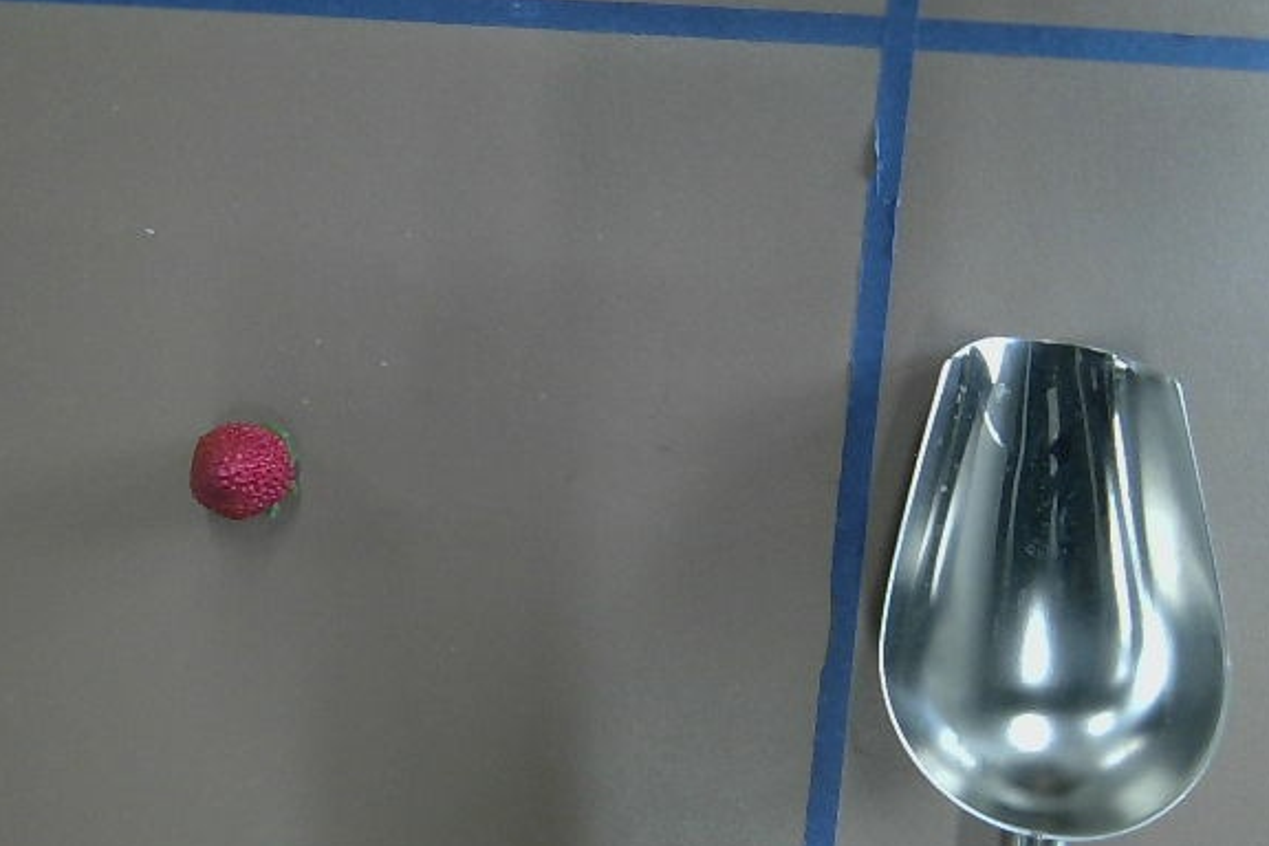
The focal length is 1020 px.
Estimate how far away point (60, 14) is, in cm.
34.0
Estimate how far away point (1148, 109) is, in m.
0.319
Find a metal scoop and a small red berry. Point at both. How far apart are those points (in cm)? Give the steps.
Metal scoop: pixel (1054, 664), depth ≈ 30.6 cm
Small red berry: pixel (241, 465), depth ≈ 32.2 cm
Difference in the image plane ≈ 25.7 cm
Depth difference = 32.2 − 30.6 = 1.6 cm
Straight-line distance = √(difference in the image plane² + depth difference²) = √(25.7² + 1.6²) = 25.7 cm
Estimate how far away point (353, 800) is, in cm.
34.6
